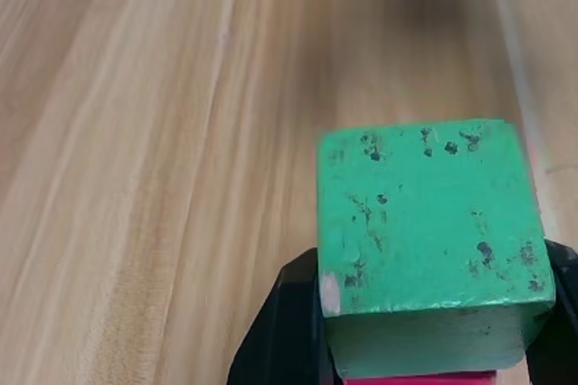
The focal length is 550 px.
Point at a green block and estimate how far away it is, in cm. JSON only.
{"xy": [436, 278], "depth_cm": 9.5}
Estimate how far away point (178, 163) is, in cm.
23.5
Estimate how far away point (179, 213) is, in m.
0.222
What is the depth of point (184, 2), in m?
0.294
